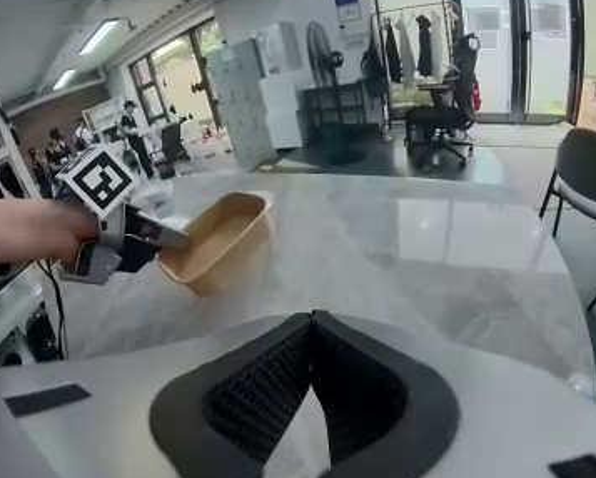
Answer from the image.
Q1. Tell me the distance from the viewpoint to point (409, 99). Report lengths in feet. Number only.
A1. 9.1

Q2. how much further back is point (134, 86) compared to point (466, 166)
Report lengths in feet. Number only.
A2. 8.1

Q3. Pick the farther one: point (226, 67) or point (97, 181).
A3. point (226, 67)

